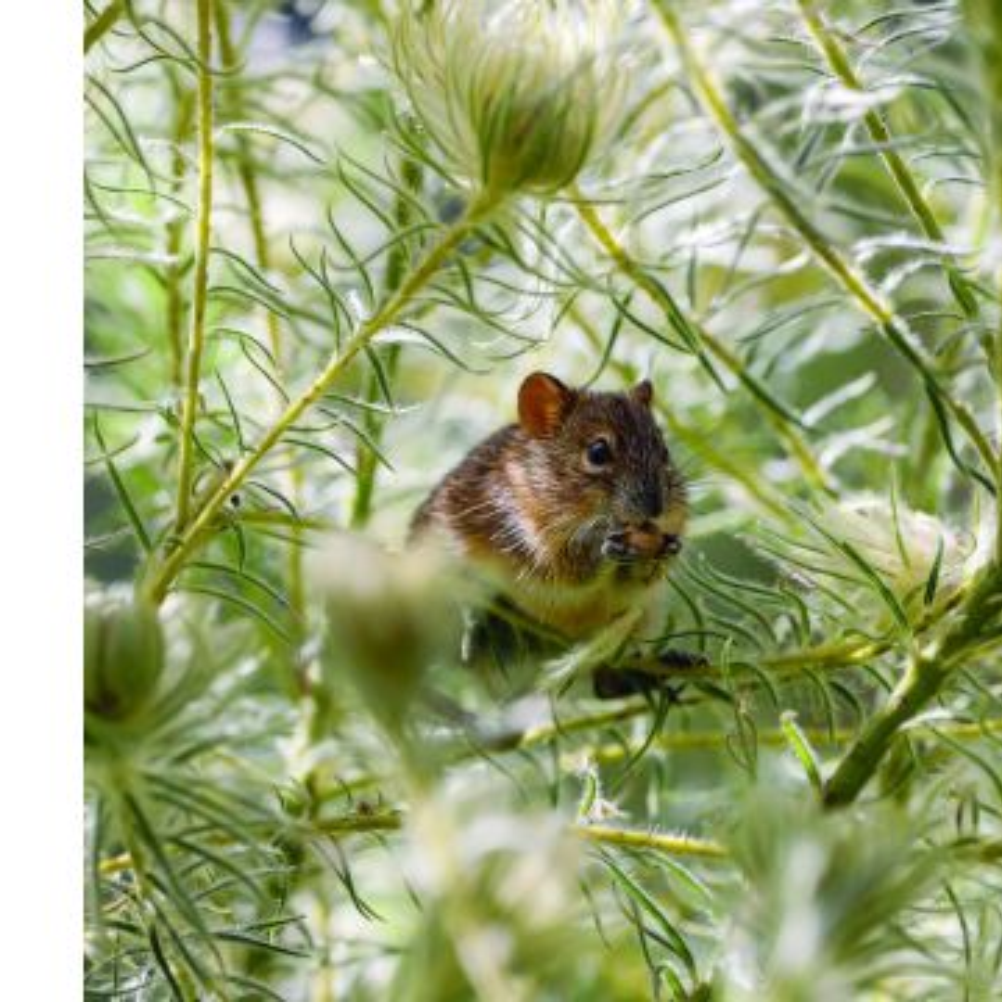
Lengthwise, the curved stem at (313,396) comes in at around 4.4 inches.
The camera sees the curved stem at (313,396) at a depth of 25.4 inches.
